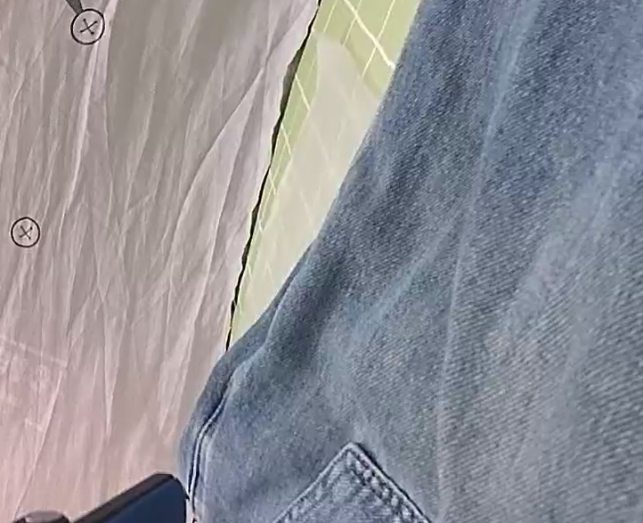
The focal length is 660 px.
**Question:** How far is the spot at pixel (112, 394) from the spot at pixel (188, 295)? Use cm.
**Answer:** 13.1 centimeters

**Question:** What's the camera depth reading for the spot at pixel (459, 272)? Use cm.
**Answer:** 18.2 centimeters

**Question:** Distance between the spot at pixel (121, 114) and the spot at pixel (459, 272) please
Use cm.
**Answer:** 38.9 centimeters

